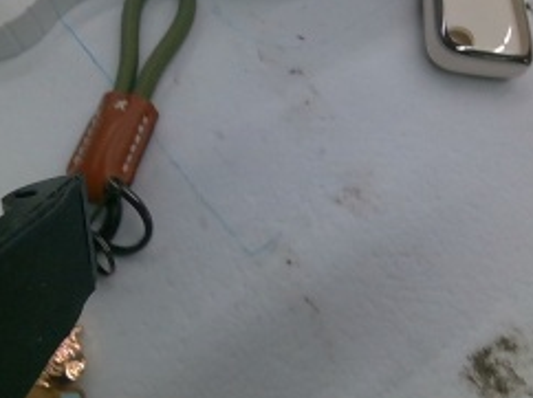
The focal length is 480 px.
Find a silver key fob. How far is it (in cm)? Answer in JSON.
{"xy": [479, 38], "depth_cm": 18.5}
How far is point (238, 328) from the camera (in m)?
0.149
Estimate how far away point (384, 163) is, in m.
0.176
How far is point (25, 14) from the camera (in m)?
0.174
